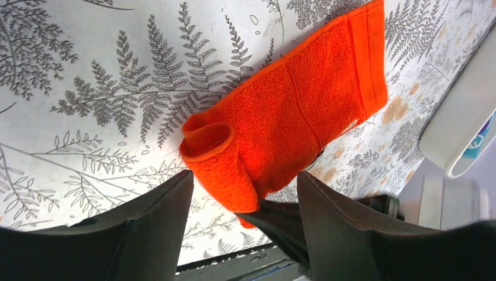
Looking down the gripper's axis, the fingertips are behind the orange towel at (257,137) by 0.06 m.
